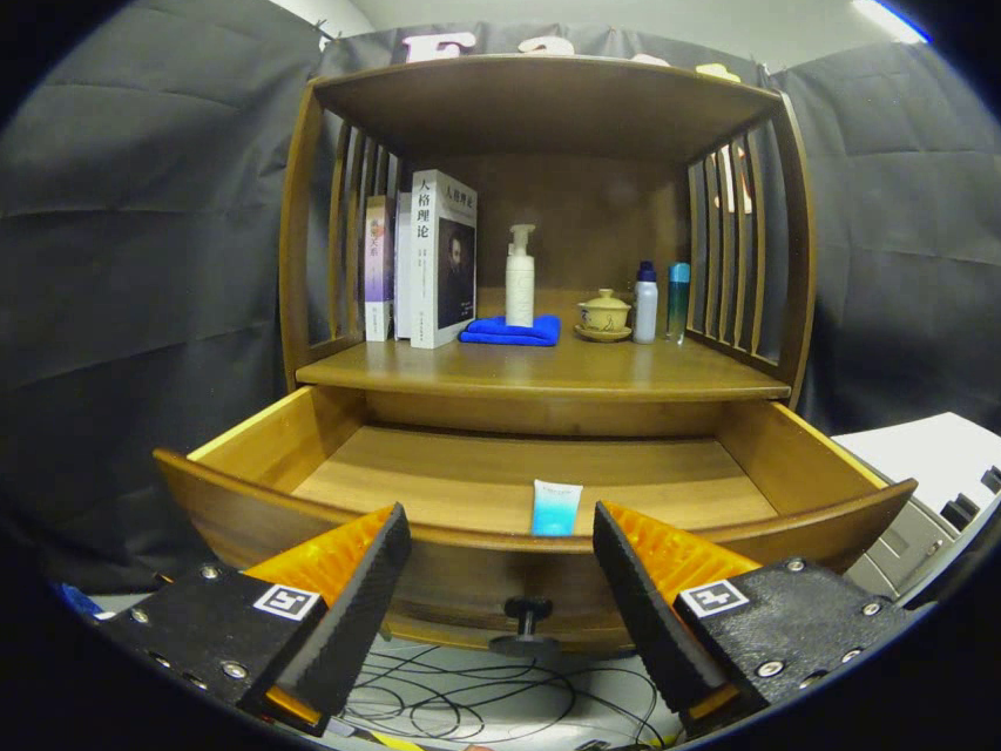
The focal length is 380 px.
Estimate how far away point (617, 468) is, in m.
0.395
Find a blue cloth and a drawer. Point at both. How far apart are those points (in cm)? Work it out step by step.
Blue cloth: pixel (489, 330), depth ≈ 54.5 cm
Drawer: pixel (332, 457), depth ≈ 40.3 cm
Gap across the image ≈ 25.1 cm
Depth gap = 54.5 - 40.3 = 14.2 cm
Straight-line distance = √(gap across the image² + depth gap²) = √(25.1² + 14.2²) = 28.8 cm
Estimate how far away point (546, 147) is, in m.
0.573
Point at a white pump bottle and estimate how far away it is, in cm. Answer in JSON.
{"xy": [520, 263], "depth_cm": 56.3}
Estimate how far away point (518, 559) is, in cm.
14.5
